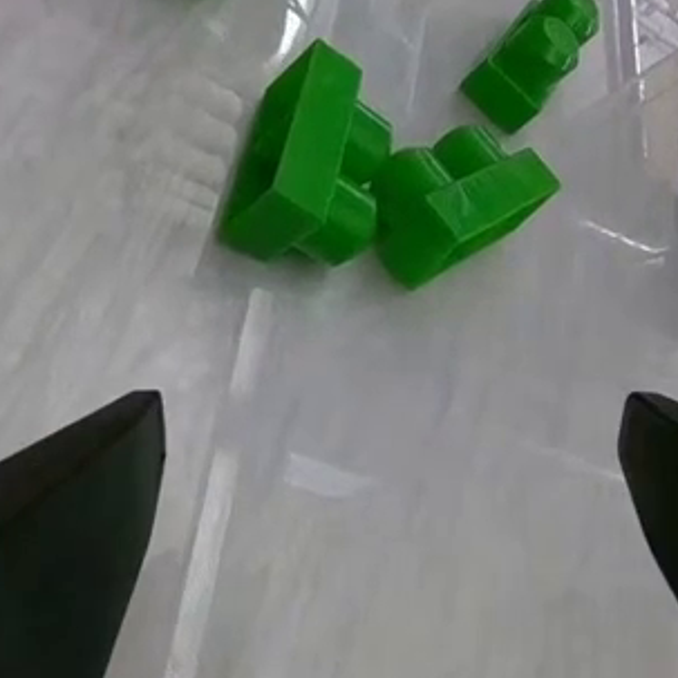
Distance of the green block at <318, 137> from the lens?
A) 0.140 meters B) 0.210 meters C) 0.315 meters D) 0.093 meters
B) 0.210 meters
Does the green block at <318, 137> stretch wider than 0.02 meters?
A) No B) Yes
B) Yes
